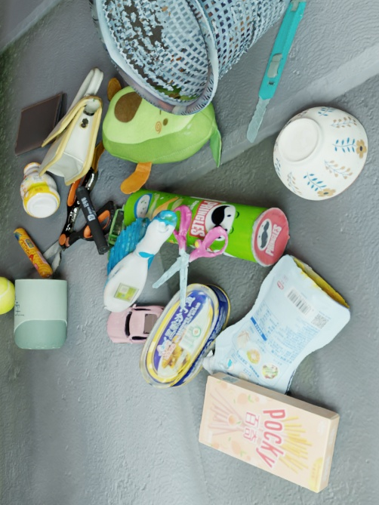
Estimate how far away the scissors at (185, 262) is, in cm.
86.6
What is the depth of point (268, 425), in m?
0.775
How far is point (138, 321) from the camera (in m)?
0.957
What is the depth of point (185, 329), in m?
0.864
